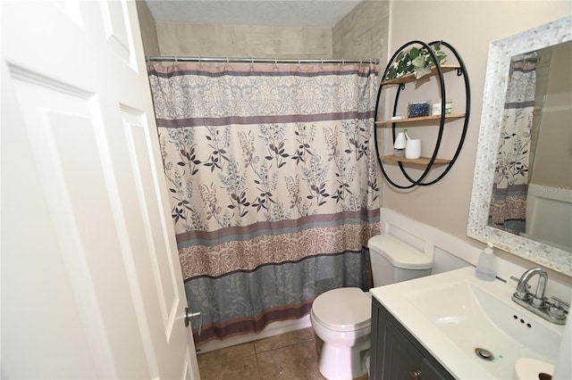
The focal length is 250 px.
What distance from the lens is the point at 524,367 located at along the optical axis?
0.57 meters

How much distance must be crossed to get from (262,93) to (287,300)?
1549 millimetres

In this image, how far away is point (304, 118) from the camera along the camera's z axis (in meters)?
1.69

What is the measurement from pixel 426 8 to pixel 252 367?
2.49 metres

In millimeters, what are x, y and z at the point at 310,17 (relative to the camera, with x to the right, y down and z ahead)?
(204, -1437, 2059)

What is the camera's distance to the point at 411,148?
56.7 inches

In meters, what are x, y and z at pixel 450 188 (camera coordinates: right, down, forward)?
(0.88, -0.01, 1.33)

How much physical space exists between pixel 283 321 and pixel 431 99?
1.89m

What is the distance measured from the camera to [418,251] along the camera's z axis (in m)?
1.55

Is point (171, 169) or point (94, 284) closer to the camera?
point (94, 284)

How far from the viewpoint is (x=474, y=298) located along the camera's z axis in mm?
1081

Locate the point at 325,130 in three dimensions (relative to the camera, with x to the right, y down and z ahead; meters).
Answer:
(0.28, -0.41, 1.73)

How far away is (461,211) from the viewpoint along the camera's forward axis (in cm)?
128

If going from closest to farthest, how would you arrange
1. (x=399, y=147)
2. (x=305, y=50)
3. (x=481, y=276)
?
1. (x=481, y=276)
2. (x=399, y=147)
3. (x=305, y=50)

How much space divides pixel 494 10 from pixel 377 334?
4.80 feet

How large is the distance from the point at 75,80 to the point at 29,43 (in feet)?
0.31

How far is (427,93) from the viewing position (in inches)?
55.0

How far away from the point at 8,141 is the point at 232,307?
72.7 inches

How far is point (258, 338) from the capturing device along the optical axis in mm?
1991

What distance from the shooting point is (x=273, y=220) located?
5.86 ft

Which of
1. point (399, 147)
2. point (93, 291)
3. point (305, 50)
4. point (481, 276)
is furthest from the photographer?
point (305, 50)

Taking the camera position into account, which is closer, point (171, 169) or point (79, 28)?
point (79, 28)

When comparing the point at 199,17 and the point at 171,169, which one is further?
the point at 199,17
